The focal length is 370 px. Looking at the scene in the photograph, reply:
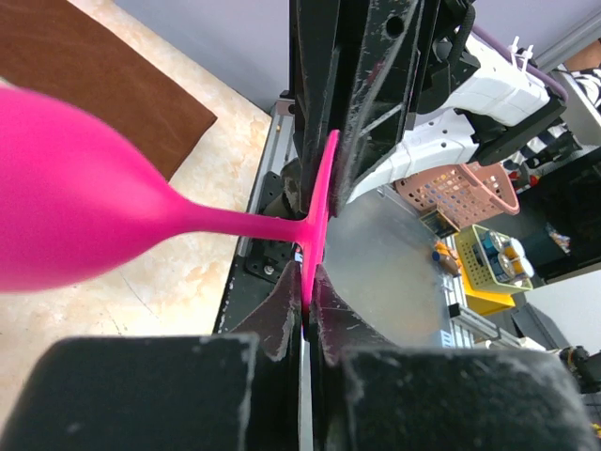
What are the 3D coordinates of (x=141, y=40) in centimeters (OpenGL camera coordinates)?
(-25.9, 29.3, -57.4)

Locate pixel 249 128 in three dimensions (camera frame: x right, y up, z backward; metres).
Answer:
(-0.099, 0.173, -0.650)

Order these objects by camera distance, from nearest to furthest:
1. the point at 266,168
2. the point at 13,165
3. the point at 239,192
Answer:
the point at 13,165 → the point at 239,192 → the point at 266,168

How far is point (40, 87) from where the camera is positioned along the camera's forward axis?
0.42 metres

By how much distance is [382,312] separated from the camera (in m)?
0.65

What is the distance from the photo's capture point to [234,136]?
614 millimetres

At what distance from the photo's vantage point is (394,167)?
465 mm

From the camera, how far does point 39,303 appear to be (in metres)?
0.34

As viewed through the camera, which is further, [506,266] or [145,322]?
[506,266]

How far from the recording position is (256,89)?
0.74 m

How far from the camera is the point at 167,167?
1.595 feet

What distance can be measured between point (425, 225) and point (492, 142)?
0.45m

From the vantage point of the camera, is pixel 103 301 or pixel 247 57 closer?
pixel 103 301

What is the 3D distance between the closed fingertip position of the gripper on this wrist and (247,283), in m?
0.36

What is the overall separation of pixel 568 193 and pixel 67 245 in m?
5.28

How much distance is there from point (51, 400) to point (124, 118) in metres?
0.52

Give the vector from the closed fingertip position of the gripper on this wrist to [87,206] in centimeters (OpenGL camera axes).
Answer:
(-6.9, 2.5, 3.5)

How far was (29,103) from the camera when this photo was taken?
0.11 metres

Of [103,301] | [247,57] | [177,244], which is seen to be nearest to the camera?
[103,301]

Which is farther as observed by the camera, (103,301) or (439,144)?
(439,144)

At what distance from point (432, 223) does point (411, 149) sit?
47.3 cm

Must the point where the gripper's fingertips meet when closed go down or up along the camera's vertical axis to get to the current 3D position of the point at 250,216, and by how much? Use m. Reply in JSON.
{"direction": "up", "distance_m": 0.023}

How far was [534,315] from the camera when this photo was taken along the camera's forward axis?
9.625 ft

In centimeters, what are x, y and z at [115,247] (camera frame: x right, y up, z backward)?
(-6.4, -0.7, -12.4)

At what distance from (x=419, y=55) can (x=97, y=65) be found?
0.47m

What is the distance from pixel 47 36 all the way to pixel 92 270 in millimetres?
484

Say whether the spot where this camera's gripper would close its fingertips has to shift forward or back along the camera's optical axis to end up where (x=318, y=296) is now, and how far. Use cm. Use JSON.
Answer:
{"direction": "back", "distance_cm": 4.2}
